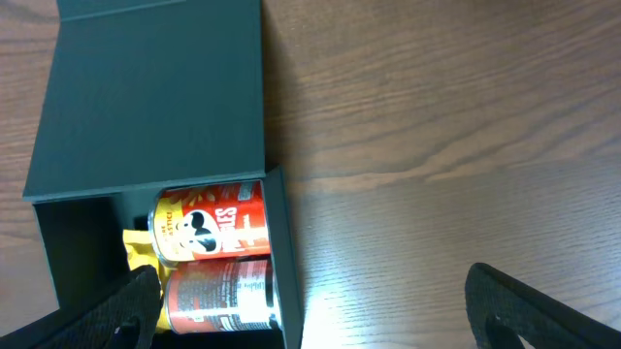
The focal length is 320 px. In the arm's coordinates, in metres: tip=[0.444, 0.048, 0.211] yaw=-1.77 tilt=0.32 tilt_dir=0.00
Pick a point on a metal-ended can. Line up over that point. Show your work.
Metal-ended can: pixel (208, 222)
Where the gripper would land: (323, 182)
Offset right in the picture ≈ -0.092 m
Offset up in the picture ≈ -0.025 m
Picture right, in the arm's axes = (cos(yaw), sin(yaw)) = (cos(-1.77), sin(-1.77)) = (-0.198, -0.980)
Picture up, in the arm's axes = (-sin(yaw), cos(yaw)) = (0.980, -0.198)
Move = offset right × picture right + offset up × picture up = -0.092 × (-0.198, -0.980) + (-0.025) × (0.980, -0.198) = (-0.006, 0.095) m
New position = tip + move = (0.444, 0.048) + (-0.006, 0.095) = (0.438, 0.143) m
Distance to move = √((-0.006)² + 0.095²) = 0.095 m
Already lined up (within 0.02 m)? 0.095 ≥ 0.02, so no
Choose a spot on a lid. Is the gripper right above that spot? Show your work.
Lid: pixel (151, 124)
Where the gripper would land: (323, 182)
Offset right in the picture ≈ -0.141 m
Offset up in the picture ≈ 0.055 m
Picture right, in the arm's axes = (cos(yaw), sin(yaw)) = (cos(-1.77), sin(-1.77)) = (-0.198, -0.980)
Picture up, in the arm's axes = (-sin(yaw), cos(yaw)) = (0.980, -0.198)
Move = offset right × picture right + offset up × picture up = -0.141 × (-0.198, -0.980) + 0.055 × (0.980, -0.198) = (0.082, 0.127) m
New position = tip + move = (0.444, 0.048) + (0.082, 0.127) = (0.526, 0.175) m
Distance to move = √(0.082² + 0.127²) = 0.151 m
Lined up (within 0.02 m)? 0.151 ≥ 0.02, so no
